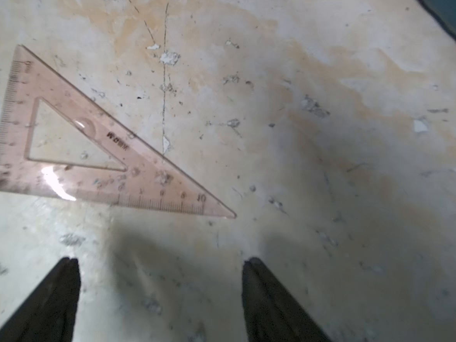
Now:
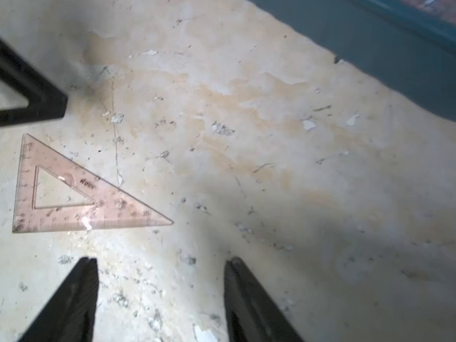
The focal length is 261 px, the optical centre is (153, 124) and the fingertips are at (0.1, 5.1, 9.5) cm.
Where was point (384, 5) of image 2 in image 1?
out of view
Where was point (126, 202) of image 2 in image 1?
[172, 177]
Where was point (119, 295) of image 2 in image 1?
[150, 299]
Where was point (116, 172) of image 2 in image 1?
[161, 132]
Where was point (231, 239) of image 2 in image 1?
[309, 248]
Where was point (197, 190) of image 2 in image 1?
[272, 179]
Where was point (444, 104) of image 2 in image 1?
out of view
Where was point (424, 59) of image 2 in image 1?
out of view
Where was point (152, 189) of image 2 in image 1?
[211, 166]
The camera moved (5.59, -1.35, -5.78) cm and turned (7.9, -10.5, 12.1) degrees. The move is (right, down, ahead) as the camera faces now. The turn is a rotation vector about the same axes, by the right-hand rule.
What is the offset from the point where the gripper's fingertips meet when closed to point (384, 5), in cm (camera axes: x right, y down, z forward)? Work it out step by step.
Match in image 1: out of view, so can't triangulate
Estimated depth: about 11.7 cm
Right of the camera: about 10.4 cm
Down from the camera: about -5.0 cm
Offset = (right, down, depth) - fingertips = (10.4, -5.0, 11.7) - (0.1, 5.1, 9.5) = (10.3, -10.1, 2.2) cm
Between the fingers? no
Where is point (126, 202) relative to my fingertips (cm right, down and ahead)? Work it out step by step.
Match in image 1: (172, 177)
Lens distortion: small
Without the rotation = (172, 177) rotated by (-7.9, 10.5, -12.1) degrees = (238, 207)
Shift in x = 238 - 126 = 112 px
Pixels from centre = 238 - 153 = 85 px
Depth = (focal length * move right - pixels from centre * move ahead) / shift = (261 * 5.59 - 85 * (-5.78)) / 112 = (1458.99 - (-491.3)) / 112 = 1950.29 / 112 = 17.4 cm
Right of the camera: about -1.8 cm
Down from the camera: about 4.9 cm
Offset = (right, down, depth) - fingertips = (-1.8, 4.9, 17.4) - (0.1, 5.1, 9.5) = (-1.9, -0.2, 7.9) cm
Between the fingers? no
